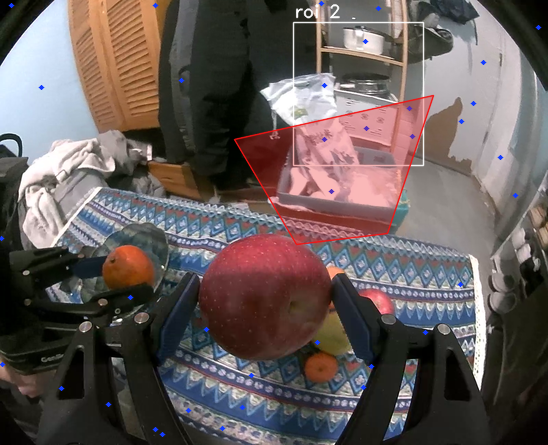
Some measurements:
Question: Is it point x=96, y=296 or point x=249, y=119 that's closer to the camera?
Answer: Comparing how far point x=96, y=296 and point x=249, y=119 are from the camera, the nearer is point x=96, y=296.

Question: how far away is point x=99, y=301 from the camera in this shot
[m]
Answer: The depth of point x=99, y=301 is 0.101 meters.

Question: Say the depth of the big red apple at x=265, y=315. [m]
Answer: The camera sees the big red apple at x=265, y=315 at a depth of 0.086 meters.

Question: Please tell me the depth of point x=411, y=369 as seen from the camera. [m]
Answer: The depth of point x=411, y=369 is 0.214 meters.

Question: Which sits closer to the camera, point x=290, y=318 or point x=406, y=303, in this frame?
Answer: Of point x=290, y=318 and point x=406, y=303, the one in front from the camera's view is point x=290, y=318.

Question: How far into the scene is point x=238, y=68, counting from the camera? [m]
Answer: The image puts point x=238, y=68 at a depth of 0.455 meters.

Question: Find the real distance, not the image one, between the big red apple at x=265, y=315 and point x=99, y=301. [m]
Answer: The segment joining the big red apple at x=265, y=315 and point x=99, y=301 has a length of 0.112 meters.

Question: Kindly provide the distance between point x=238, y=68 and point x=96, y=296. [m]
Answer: The real-world distance between point x=238, y=68 and point x=96, y=296 is approximately 0.582 meters.

